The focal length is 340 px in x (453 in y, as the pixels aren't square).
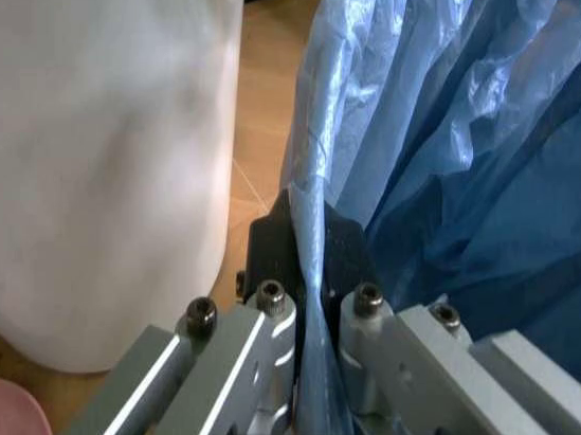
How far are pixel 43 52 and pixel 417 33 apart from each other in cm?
18.7

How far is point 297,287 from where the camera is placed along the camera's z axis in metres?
0.101

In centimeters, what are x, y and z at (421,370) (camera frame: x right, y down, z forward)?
(2.7, 2.3, 7.2)

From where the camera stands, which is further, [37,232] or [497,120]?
[37,232]

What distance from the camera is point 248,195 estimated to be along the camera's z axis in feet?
1.928

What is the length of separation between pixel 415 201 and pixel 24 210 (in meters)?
0.266

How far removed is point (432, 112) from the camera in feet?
0.651

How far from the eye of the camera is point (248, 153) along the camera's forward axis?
632 millimetres

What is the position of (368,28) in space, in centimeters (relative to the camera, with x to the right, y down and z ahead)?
(2.9, -5.3, 12.9)

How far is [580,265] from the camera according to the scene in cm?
21.4

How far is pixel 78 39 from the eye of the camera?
176 millimetres

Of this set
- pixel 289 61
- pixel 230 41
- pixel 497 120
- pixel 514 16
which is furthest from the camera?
pixel 289 61

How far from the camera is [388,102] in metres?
0.173

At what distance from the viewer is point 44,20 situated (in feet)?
0.537

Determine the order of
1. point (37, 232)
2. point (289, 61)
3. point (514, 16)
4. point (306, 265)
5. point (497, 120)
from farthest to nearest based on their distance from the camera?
1. point (289, 61)
2. point (37, 232)
3. point (497, 120)
4. point (514, 16)
5. point (306, 265)

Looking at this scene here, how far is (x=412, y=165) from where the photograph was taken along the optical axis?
8.56 inches

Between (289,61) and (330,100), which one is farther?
(289,61)

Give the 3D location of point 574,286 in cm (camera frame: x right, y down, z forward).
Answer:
(17.2, 3.1, 21.8)

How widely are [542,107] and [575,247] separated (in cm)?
7.3

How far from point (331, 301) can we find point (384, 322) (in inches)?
0.69

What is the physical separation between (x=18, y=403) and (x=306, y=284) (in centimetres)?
41.6

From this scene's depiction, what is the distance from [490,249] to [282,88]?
56.3 cm

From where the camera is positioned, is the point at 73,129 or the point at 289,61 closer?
the point at 73,129
